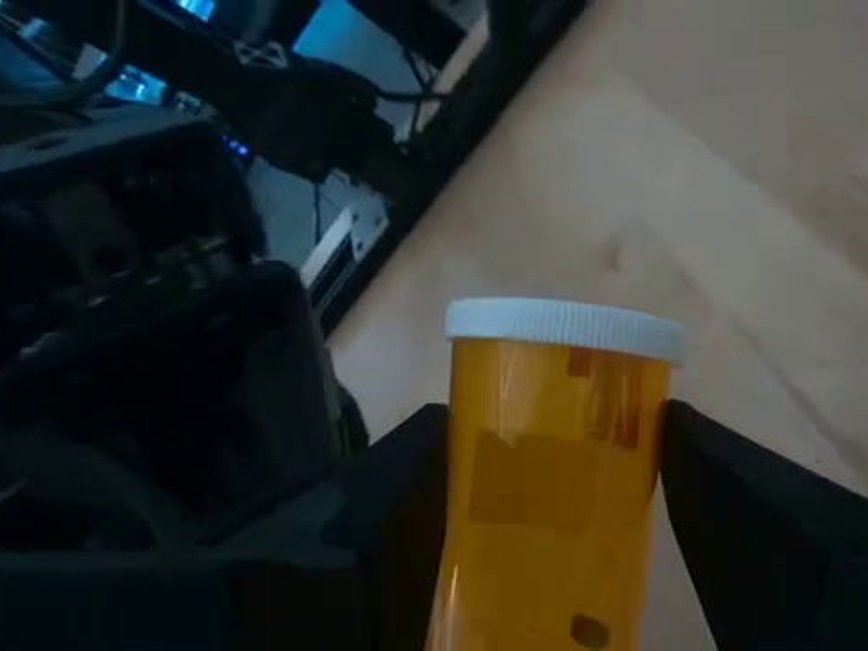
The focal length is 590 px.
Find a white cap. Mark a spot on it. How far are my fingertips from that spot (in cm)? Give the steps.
Where the fingertips would meet: at (556, 433), depth ~ 11.0 cm
White cap: at (563, 326), depth ~ 8.8 cm
Forward = object depth - fingertip depth = 8.8 - 11.0 = -2.2 cm
Right of the fingertips ~ -0.1 cm
Down from the fingertips ~ -2.0 cm
Straight-line distance = sqrt(forward**2 + right**2 + down**2) = sqrt((-2.2)**2 + (-0.1)**2 + (-2.0)**2) = 3.0 cm
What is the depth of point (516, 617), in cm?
9.0
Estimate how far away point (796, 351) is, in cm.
21.2
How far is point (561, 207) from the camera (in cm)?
34.9
